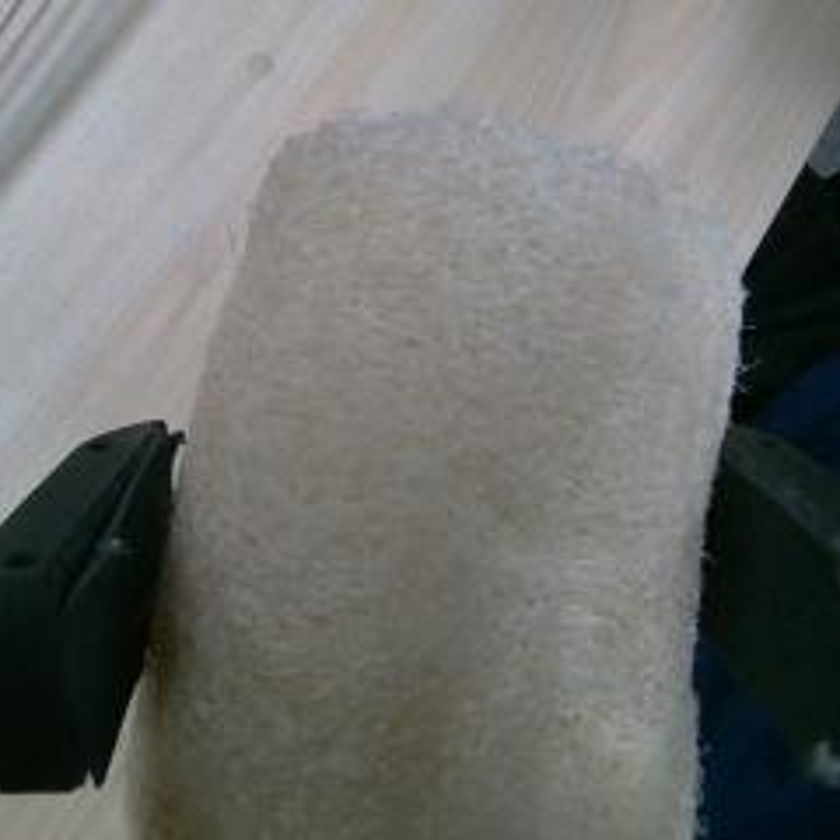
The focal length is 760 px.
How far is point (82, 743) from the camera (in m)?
0.069
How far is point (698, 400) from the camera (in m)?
0.079
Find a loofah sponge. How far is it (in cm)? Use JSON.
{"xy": [418, 677], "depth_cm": 7.3}
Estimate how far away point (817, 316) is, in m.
0.302
